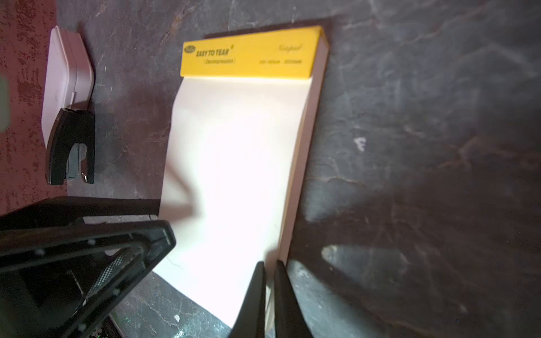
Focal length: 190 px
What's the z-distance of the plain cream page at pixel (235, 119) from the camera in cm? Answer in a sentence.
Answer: In camera coordinates, the plain cream page has a depth of 9.9 cm.
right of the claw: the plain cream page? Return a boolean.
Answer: false
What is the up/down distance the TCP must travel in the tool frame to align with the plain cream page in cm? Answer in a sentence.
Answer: The vertical component of the plain cream page's offset from the gripper axis, in the wrist image, is 6.4 cm up.
